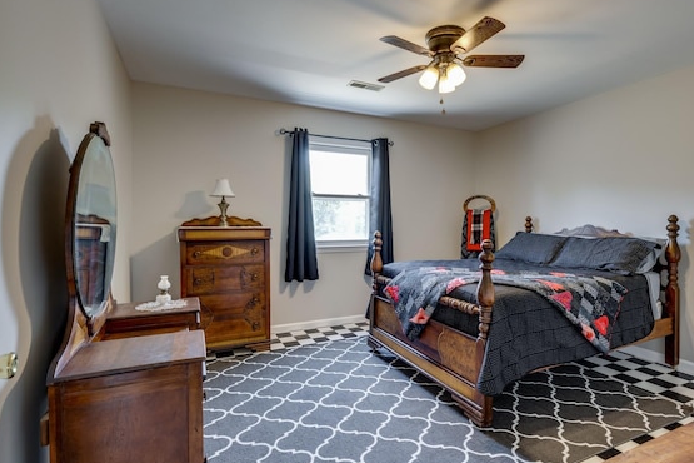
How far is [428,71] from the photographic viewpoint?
2.44m

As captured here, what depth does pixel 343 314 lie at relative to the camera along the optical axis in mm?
4393

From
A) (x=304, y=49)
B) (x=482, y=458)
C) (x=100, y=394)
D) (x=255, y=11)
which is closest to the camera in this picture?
(x=100, y=394)

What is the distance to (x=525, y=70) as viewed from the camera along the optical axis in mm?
3064

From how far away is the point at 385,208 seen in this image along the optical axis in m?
4.40

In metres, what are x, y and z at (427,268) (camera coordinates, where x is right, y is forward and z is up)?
(0.67, 3.17, -0.31)

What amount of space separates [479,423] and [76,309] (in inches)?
82.6

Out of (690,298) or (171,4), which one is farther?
(690,298)

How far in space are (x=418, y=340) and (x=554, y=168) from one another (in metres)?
2.64

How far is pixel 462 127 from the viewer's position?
16.2 feet

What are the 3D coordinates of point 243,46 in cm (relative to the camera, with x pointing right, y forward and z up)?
(-75, 276, 134)

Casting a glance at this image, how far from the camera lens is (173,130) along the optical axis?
11.8 ft

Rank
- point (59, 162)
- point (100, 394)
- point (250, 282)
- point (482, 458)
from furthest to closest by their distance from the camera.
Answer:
point (250, 282) → point (482, 458) → point (59, 162) → point (100, 394)

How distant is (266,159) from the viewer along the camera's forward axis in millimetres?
3968

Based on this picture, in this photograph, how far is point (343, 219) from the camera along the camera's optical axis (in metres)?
4.43

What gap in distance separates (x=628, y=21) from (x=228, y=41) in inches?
103

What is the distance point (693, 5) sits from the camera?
213 cm

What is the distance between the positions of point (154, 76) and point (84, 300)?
2.61m

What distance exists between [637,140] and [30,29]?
4201 mm

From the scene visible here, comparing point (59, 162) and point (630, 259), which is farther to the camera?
point (630, 259)

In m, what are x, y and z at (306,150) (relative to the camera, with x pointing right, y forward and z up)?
(-0.42, 4.00, 0.85)

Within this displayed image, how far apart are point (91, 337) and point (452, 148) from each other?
4.48 meters
